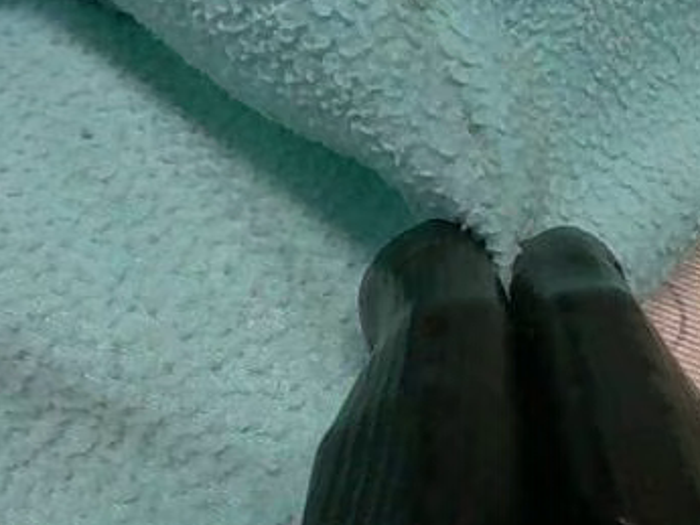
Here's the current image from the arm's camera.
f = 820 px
The surface at 173,477 sits ninety-three millimetres from the camera.
As far as I can tell, the surface at 47,102 is one hundred seven millimetres from the camera.
The surface at 264,386 sits ninety-four millimetres from the camera.
From the lens, the surface at 21,181 is about one hundred three millimetres away.
Of the two, the surface at 514,457 and the surface at 82,155, the one nearest the camera is the surface at 514,457.
